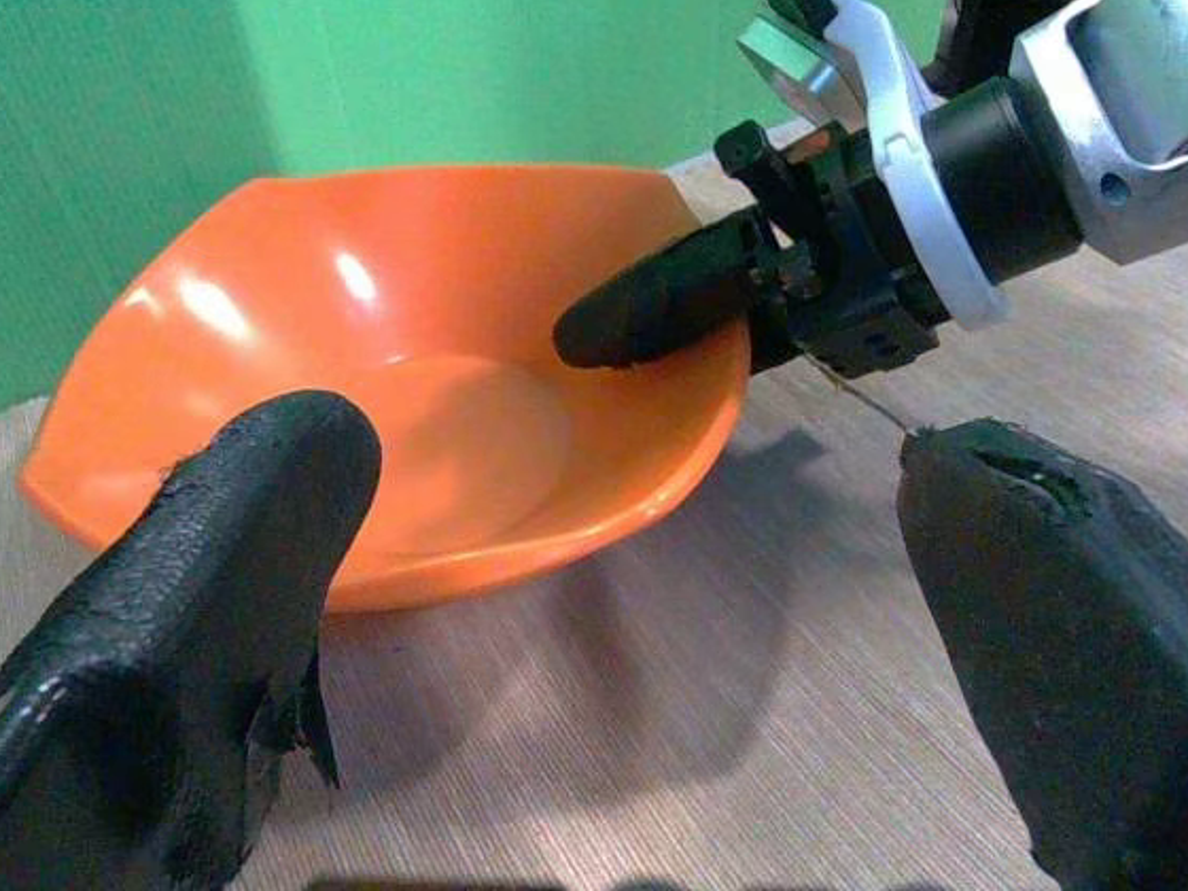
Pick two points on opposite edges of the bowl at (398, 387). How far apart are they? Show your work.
Actual size ~ 18.2 cm
Edge pixels: (46, 417), (748, 359)
Apparent size = sqrt((748 - 46)**2 + (417 - 359)**2) = 704 px
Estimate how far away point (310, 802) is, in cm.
19.9
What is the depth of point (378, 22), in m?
0.311
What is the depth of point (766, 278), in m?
0.213
